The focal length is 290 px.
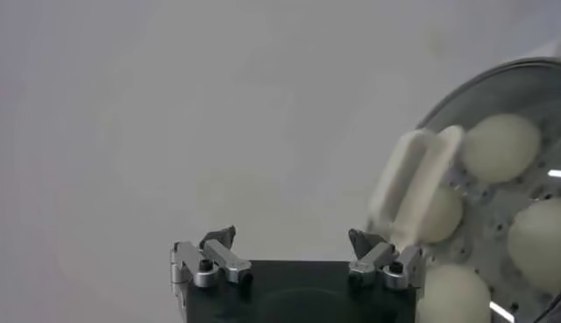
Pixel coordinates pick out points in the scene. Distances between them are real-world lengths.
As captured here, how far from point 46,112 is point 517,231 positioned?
2.673 feet

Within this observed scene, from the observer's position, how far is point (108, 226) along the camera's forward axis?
63.7 cm

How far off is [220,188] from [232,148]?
92 millimetres

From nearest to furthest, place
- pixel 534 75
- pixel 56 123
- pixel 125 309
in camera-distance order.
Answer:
pixel 534 75 < pixel 56 123 < pixel 125 309

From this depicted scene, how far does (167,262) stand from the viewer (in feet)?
2.139

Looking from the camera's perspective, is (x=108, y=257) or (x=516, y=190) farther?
(x=108, y=257)

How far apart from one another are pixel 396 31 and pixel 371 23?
2.33 inches

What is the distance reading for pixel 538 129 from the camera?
333 millimetres

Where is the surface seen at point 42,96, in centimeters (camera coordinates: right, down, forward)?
(-50.4, -13.8, 60.0)

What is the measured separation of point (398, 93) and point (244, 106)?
0.343 meters

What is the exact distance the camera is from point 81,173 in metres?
0.620

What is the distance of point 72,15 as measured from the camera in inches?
23.20

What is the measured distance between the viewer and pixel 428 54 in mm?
637

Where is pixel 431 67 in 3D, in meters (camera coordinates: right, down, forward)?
(0.335, -0.213, 0.640)

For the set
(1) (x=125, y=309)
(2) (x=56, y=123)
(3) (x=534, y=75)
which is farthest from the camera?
(1) (x=125, y=309)

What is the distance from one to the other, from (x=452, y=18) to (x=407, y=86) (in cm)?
17.7

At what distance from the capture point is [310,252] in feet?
2.196

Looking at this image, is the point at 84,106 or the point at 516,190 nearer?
the point at 516,190

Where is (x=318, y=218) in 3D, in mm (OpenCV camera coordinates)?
(84, 129, 663)

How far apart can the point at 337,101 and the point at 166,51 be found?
385mm

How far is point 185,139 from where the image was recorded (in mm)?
630

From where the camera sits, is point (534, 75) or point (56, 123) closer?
point (534, 75)

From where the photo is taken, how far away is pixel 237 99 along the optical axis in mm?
629
